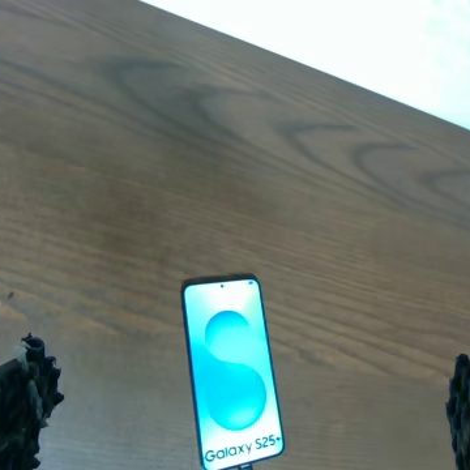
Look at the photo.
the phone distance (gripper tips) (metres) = 0.292
